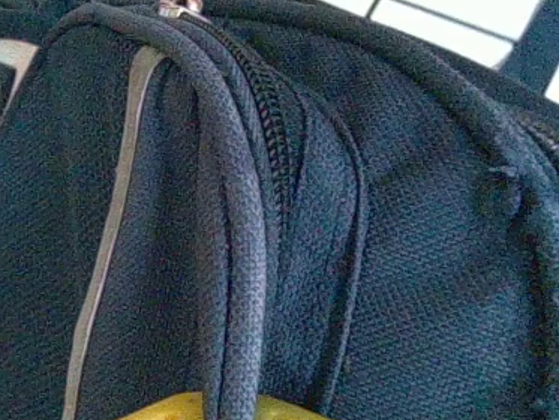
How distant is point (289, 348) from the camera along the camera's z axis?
0.100 metres

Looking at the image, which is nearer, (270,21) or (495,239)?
(495,239)

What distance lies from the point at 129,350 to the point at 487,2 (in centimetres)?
30.7

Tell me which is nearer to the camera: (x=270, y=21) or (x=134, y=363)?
(x=134, y=363)

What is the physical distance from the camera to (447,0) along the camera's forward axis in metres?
0.347

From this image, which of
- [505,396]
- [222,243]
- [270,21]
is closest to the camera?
[222,243]

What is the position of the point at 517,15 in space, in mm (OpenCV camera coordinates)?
(129, -106, 341)

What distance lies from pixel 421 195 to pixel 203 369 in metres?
0.057

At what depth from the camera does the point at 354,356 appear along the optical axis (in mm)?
105

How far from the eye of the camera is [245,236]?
0.085 m

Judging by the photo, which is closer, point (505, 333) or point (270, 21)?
point (505, 333)

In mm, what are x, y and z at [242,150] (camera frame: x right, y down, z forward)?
(-6, -9, 92)

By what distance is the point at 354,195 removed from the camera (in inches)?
4.46

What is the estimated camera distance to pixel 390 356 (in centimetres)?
10.6

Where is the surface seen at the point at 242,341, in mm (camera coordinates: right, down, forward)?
(-5, 18, 80)

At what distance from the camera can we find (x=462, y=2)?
0.346m

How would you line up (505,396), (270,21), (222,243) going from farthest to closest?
(270,21)
(505,396)
(222,243)

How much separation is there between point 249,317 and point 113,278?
50mm

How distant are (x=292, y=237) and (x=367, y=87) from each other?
4.1 centimetres

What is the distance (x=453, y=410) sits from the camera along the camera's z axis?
10.6 cm

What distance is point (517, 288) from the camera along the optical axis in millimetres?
112

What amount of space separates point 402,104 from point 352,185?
0.022 metres

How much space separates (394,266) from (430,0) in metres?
0.277
